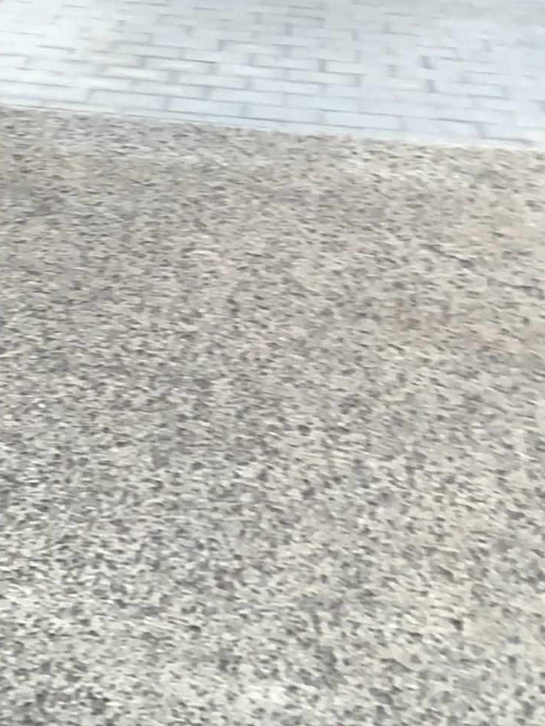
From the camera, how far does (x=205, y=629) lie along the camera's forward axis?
1836 millimetres

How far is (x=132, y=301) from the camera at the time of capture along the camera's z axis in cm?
257

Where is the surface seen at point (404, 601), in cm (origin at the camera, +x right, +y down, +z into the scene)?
(21, 37, 192)

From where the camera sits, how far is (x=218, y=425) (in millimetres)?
2242

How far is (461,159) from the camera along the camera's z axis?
11.0 ft

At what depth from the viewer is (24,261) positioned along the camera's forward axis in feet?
8.78

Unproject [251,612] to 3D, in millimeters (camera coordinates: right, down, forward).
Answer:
(-33, 384, 1872)

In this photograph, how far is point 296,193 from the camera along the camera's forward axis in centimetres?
308

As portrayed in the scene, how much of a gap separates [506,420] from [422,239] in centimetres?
72

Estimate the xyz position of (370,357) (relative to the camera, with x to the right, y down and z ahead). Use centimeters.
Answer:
(20, -1, 247)

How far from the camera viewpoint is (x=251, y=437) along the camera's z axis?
7.30ft

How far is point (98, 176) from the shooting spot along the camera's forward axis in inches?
121

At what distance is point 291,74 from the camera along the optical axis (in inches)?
158
